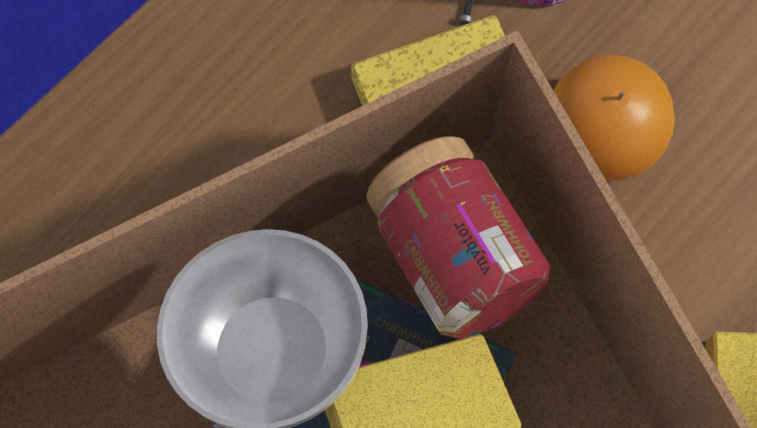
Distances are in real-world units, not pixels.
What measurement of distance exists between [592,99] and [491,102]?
6.3 cm

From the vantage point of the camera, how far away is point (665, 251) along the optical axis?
0.941 m

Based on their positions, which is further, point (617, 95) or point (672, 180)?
point (672, 180)

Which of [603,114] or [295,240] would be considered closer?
[295,240]

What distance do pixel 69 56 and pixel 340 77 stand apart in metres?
1.059

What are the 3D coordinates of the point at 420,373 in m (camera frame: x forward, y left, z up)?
(0.802, -0.023, -0.087)

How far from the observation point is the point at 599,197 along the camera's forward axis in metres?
0.783

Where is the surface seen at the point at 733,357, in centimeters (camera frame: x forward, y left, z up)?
(89.1, -21.6, -8.7)

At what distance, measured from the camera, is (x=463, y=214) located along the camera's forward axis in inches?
30.94

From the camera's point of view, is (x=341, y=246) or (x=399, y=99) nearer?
(x=399, y=99)

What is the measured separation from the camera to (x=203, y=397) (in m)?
0.785

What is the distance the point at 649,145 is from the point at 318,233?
0.216 m

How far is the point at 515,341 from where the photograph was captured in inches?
36.30

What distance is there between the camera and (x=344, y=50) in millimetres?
977

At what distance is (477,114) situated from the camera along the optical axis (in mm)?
890

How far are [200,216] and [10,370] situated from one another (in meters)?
0.184

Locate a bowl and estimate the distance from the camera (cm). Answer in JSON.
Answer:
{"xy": [262, 330], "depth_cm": 81.4}

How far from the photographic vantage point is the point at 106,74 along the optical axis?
972 mm
